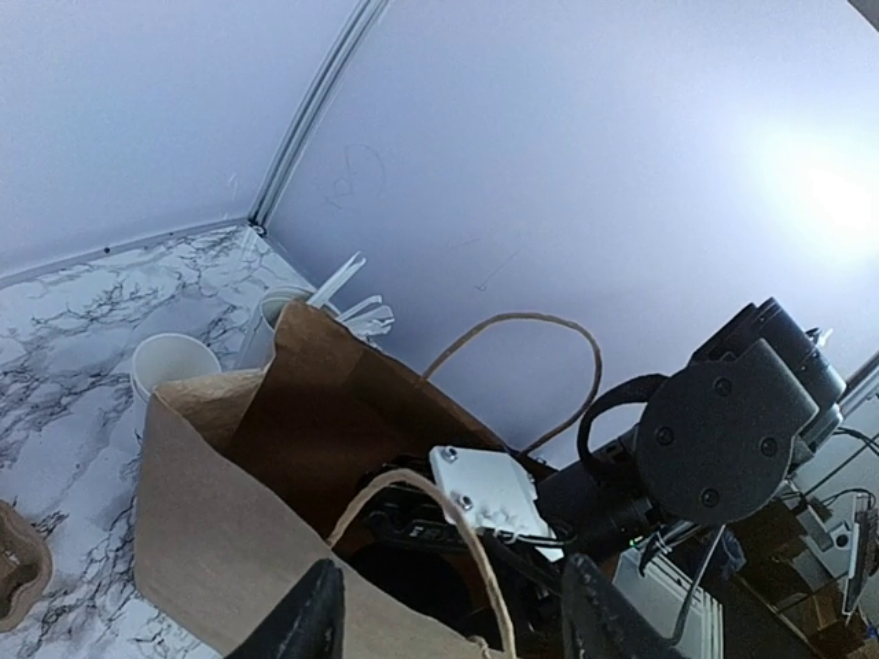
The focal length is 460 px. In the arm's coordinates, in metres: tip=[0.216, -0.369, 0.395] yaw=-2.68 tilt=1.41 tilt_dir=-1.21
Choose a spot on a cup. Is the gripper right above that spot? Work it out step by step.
Cup: pixel (166, 357)
Where the gripper would land: below the picture
Error right in the picture ≈ -0.153 m
Error up in the picture ≈ 0.266 m
Picture right, in the arm's axes = (cos(yaw), sin(yaw)) = (cos(-2.68), sin(-2.68)) = (-0.895, -0.445)
Picture up, in the arm's axes = (-sin(yaw), cos(yaw)) = (0.445, -0.895)
Move = error right × picture right + error up × picture up = -0.153 × (-0.895, -0.445) + 0.266 × (0.445, -0.895) = (0.255, -0.170) m
Target = tip + move = (0.216, -0.369) + (0.255, -0.170) = (0.471, -0.539) m
Distance to move = √(0.255² + (-0.170)²) = 0.306 m
Lined up (within 0.02 m)? 0.306 ≥ 0.02, so no
